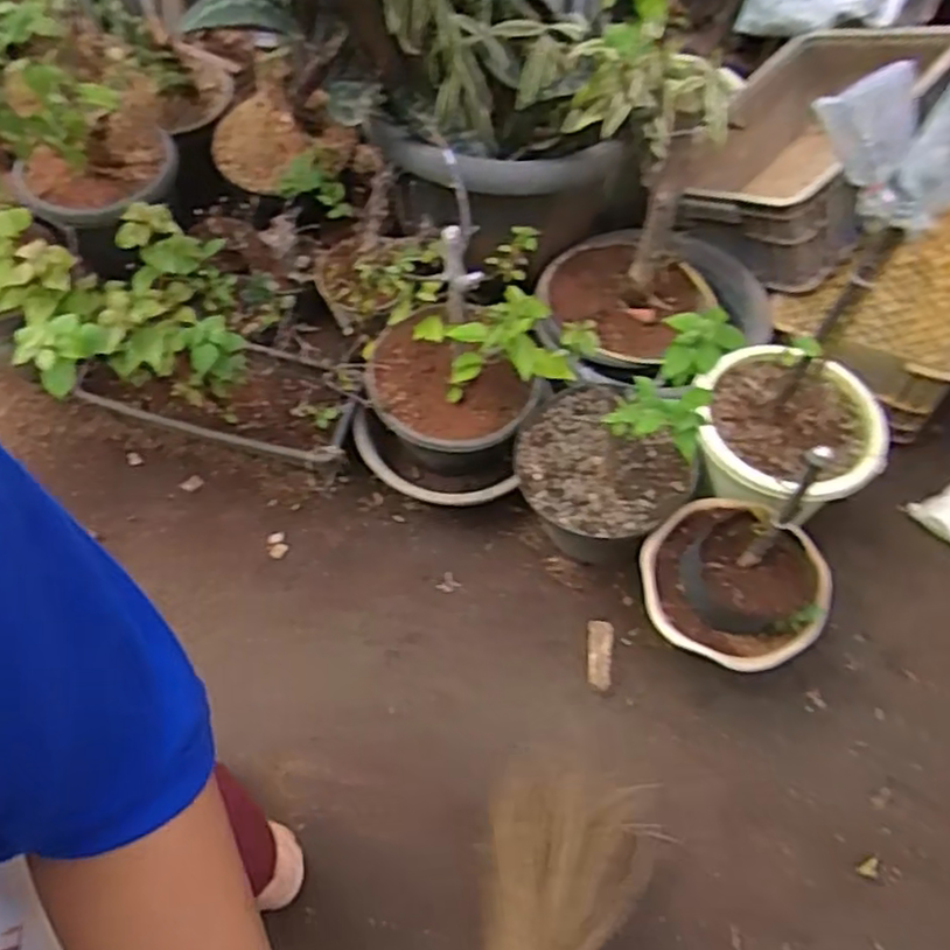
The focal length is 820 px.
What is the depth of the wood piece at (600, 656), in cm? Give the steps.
Edges: (601, 620), (598, 692)
Real size ≈ 11.8 cm
Size in the image = √((601 - 598)² + (692 - 620)²) = 72 px
Distance = focal length · real size / size in the image = 820 · 11.8 / 72 = 134.4 cm
